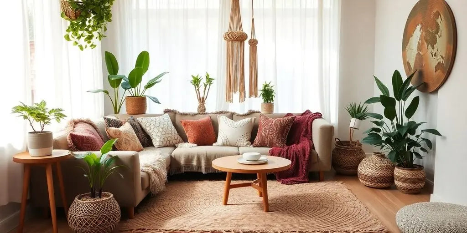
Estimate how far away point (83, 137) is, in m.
3.48
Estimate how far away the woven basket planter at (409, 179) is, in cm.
375.6
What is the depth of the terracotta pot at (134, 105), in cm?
486.7
